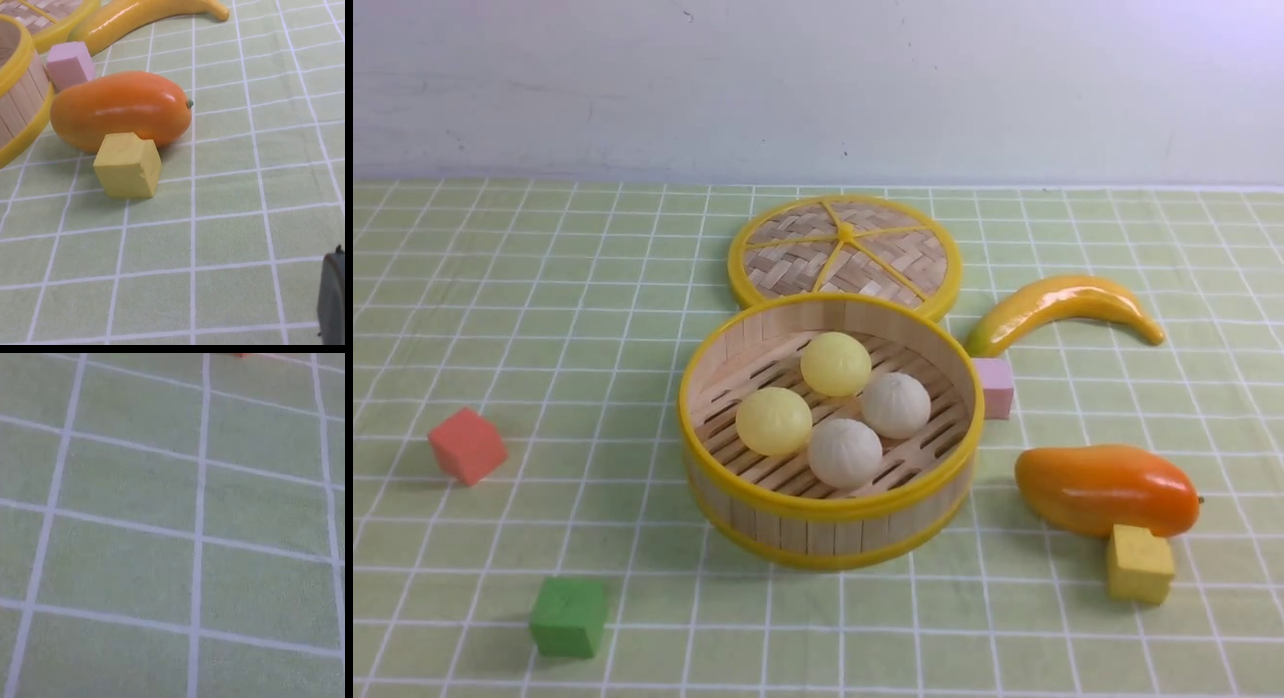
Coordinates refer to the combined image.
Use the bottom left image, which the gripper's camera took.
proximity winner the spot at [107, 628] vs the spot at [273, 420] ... spot at [107, 628]
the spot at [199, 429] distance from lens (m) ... 0.32
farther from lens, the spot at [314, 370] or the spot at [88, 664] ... spot at [314, 370]
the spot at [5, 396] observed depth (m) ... 0.31
